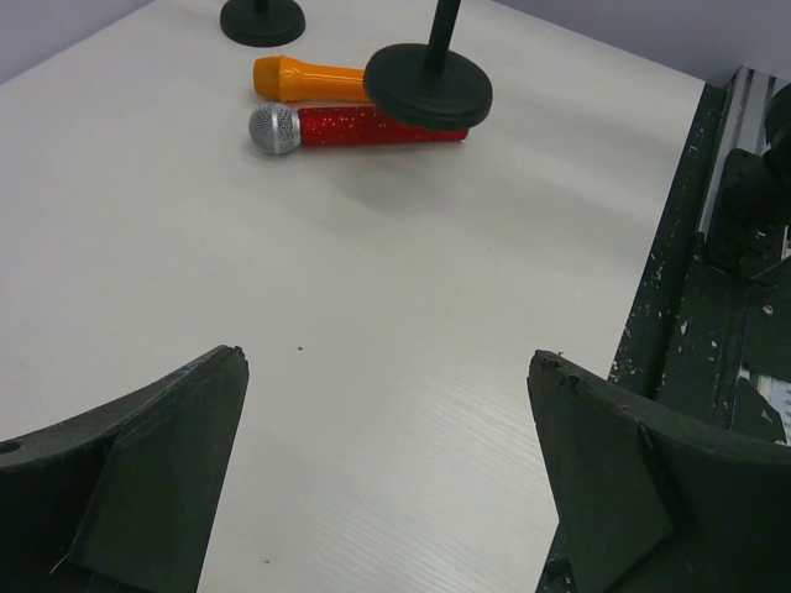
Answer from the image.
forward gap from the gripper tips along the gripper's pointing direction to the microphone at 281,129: 352 mm
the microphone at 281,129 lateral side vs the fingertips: left
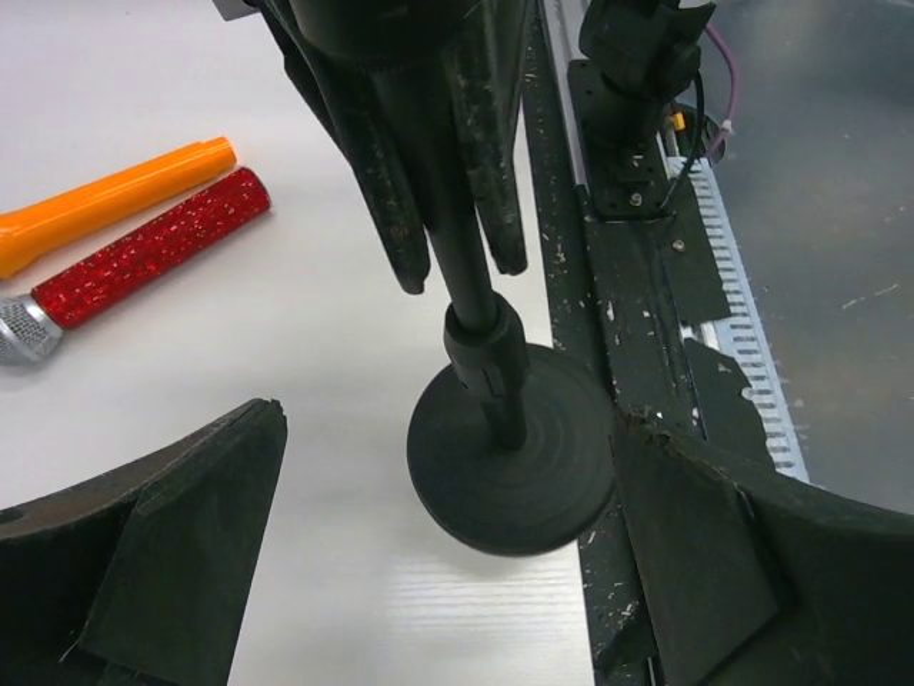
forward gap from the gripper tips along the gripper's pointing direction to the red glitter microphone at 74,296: 204 mm
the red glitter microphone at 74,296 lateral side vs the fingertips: left
